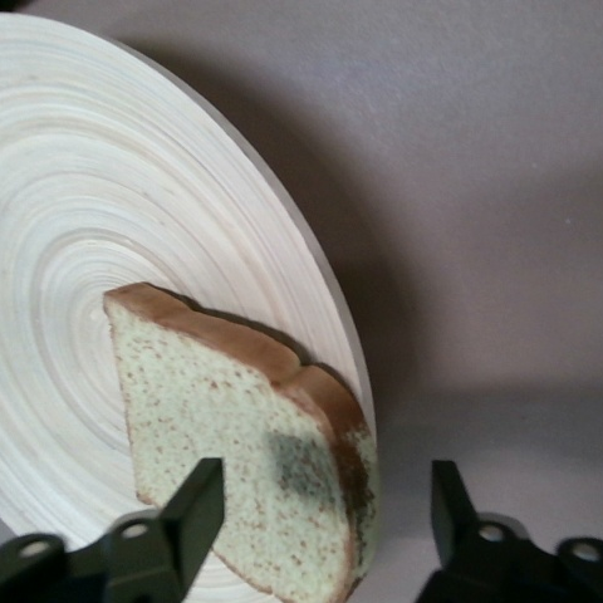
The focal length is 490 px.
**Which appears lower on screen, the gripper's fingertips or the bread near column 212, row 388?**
the gripper's fingertips

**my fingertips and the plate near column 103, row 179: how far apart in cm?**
about 15.8cm

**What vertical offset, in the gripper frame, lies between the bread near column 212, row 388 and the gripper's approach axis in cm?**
up 2.3cm

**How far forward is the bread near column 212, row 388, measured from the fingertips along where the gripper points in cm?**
about 3.1cm

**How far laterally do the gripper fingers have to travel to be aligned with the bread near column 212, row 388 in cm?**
left 4.8cm

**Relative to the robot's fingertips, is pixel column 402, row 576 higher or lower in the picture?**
lower

